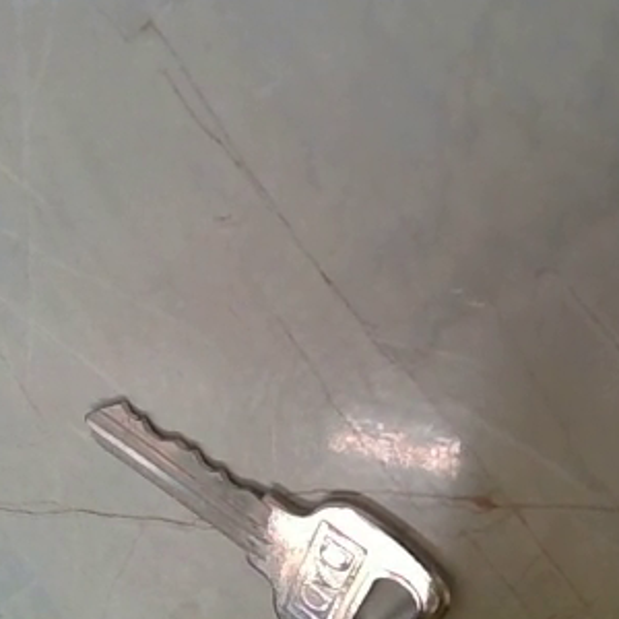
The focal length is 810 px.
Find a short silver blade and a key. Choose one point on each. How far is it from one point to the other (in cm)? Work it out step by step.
Short silver blade: at (168, 457), depth ≈ 10.6 cm
Key: at (322, 558), depth ≈ 9.9 cm
Gap in the image plane ≈ 2.4 cm
Depth gap = 10.6 − 9.9 = 0.7 cm
Straight-line distance = √(gap in the image plane² + depth gap²) = √(2.4² + 0.7²) = 2.5 cm
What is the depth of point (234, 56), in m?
0.075
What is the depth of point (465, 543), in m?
0.090
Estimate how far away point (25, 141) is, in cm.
9.2
